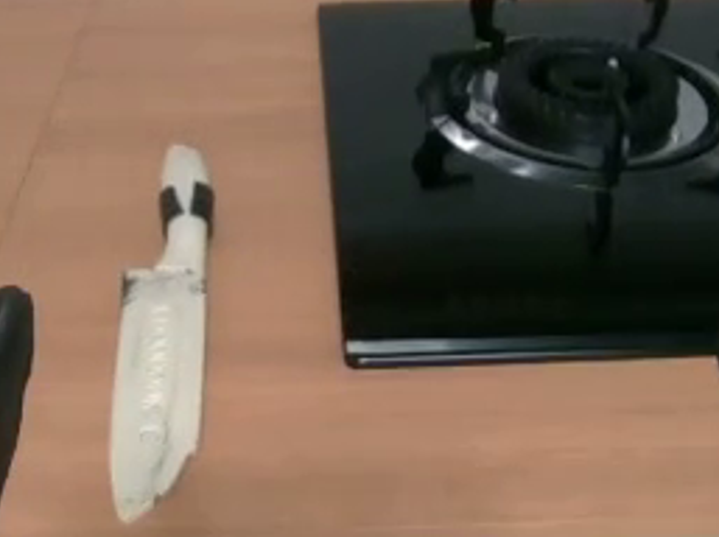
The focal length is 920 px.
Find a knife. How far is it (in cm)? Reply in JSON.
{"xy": [160, 370], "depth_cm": 41.9}
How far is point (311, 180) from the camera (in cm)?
54.8
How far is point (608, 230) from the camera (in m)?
0.501
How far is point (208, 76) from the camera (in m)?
0.647
